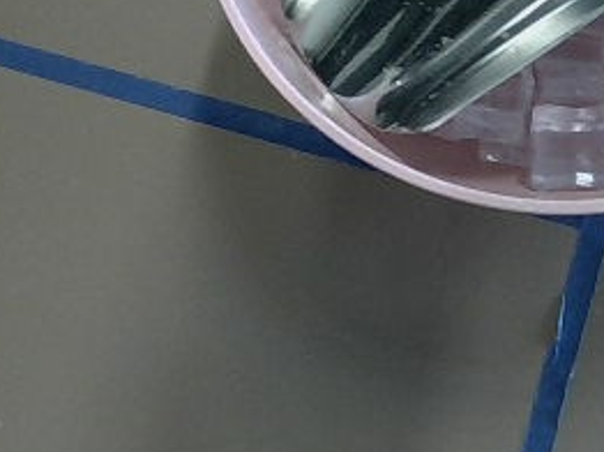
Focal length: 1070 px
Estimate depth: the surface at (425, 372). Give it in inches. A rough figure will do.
14 in
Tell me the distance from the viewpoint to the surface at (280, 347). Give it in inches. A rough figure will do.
15 in
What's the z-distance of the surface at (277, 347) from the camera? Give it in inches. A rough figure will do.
15 in
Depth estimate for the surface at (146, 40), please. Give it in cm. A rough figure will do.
39 cm
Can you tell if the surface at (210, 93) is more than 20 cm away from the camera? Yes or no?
Yes
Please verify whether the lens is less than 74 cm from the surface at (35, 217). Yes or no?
Yes
